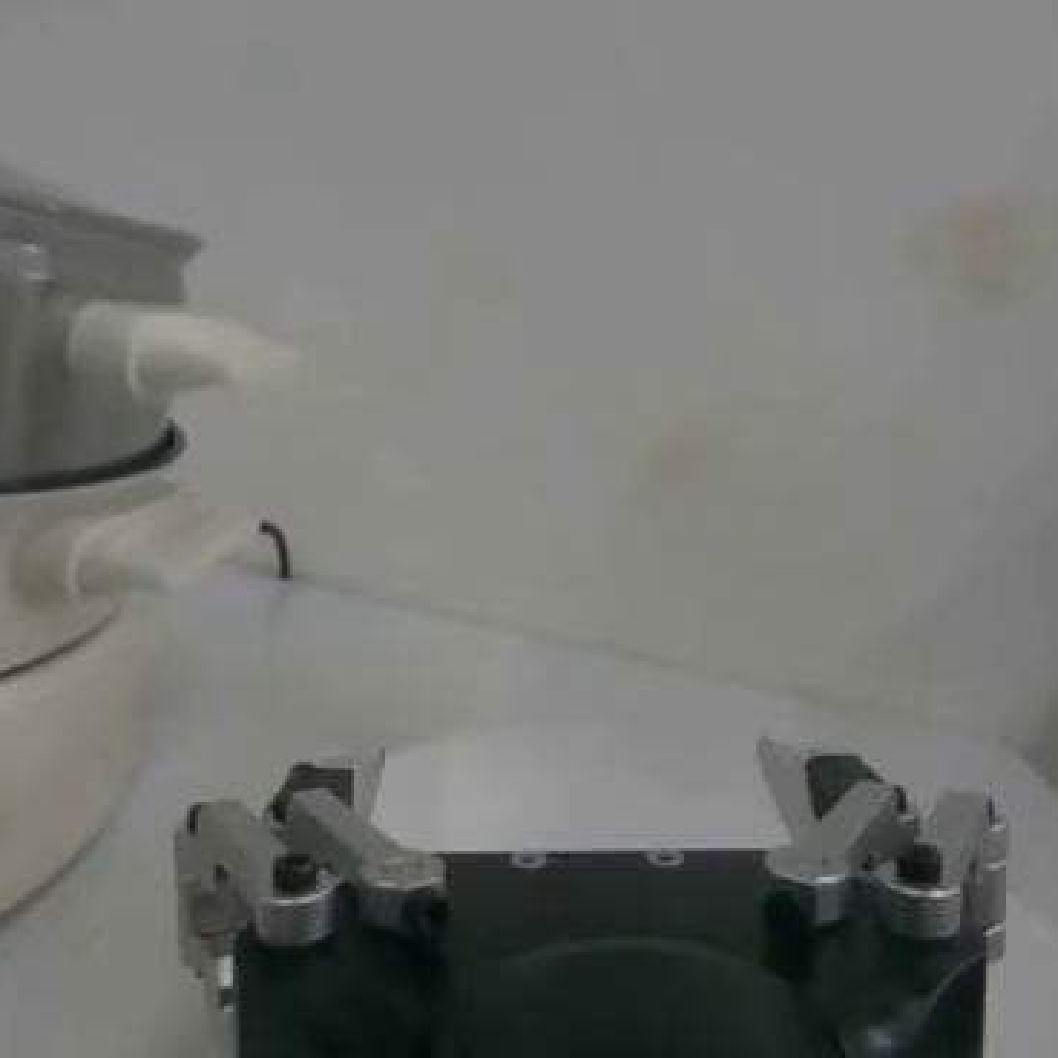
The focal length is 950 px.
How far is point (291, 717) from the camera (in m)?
0.478
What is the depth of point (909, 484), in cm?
63.9
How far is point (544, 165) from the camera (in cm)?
60.6
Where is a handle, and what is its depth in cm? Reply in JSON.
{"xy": [156, 352], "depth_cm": 25.2}
